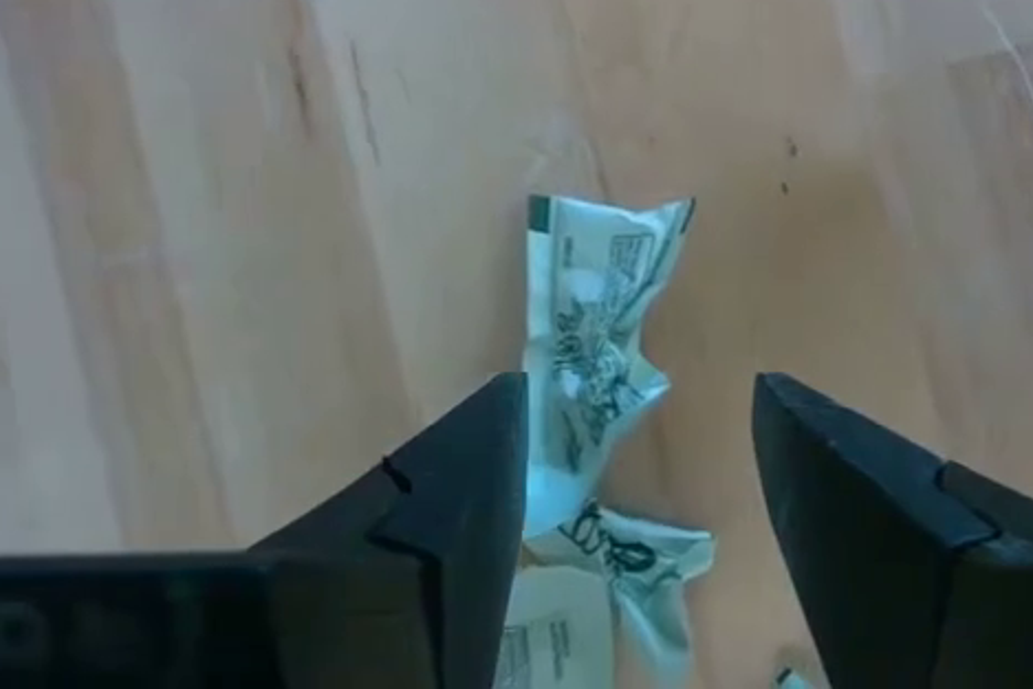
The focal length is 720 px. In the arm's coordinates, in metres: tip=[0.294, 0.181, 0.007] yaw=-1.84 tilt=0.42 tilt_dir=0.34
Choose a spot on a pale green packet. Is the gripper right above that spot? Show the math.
Pale green packet: at (604, 249)
Spot straight below the gripper: (672, 393)
Gap right in the image ~ -0.011 m
Gap up in the image ~ 0.025 m
Image right, in the arm's axes = (cos(yaw), sin(yaw)) = (cos(-1.84), sin(-1.84)) = (-0.266, -0.964)
Image up, in the arm's axes = (-sin(yaw), cos(yaw)) = (0.964, -0.266)
Move = gap right * image right + gap up * image up = -0.011 * (-0.266, -0.964) + 0.025 * (0.964, -0.266) = (0.027, 0.004) m
New position = tip + move = (0.294, 0.181) + (0.027, 0.004) = (0.321, 0.185) m
Length of the move = sqrt(0.027**2 + 0.004**2) = 0.027 m
Lined up (within 0.02 m)? 0.027 >= 0.02, so no
